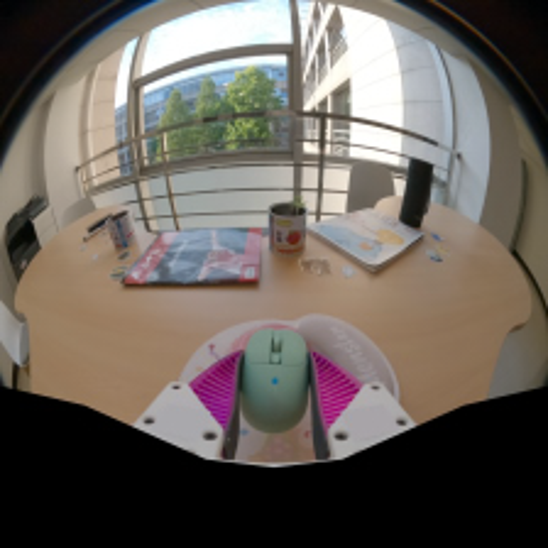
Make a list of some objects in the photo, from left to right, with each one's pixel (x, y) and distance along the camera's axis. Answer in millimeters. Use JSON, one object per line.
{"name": "tin can", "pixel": [121, 228], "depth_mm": 436}
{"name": "red and grey magazine", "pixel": [201, 255], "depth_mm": 417}
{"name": "tin can", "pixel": [287, 223], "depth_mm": 381}
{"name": "white chair", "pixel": [370, 182], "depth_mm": 1157}
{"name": "white book", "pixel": [373, 238], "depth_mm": 460}
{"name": "black cylindrical speaker", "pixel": [417, 194], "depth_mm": 485}

